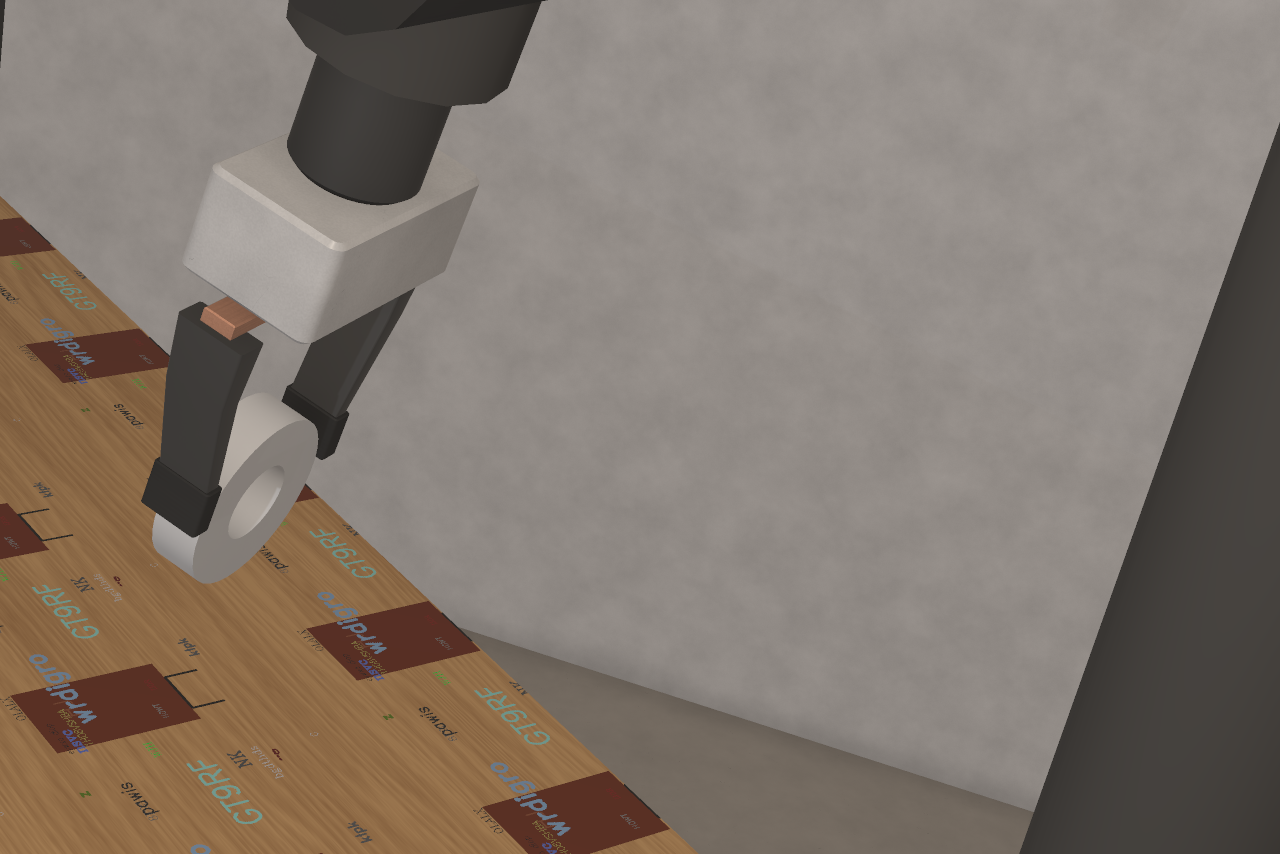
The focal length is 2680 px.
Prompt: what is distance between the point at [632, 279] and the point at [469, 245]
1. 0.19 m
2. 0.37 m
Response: 1

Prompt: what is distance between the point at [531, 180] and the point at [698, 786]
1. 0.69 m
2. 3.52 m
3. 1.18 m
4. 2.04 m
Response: 1

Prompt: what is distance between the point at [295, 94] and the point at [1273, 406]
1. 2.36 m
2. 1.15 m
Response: 1

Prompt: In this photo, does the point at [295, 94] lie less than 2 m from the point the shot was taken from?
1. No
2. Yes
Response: 1

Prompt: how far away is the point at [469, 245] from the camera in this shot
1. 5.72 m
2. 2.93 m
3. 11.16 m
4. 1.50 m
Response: 2

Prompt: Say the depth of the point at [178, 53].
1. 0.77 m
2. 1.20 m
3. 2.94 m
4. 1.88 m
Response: 3

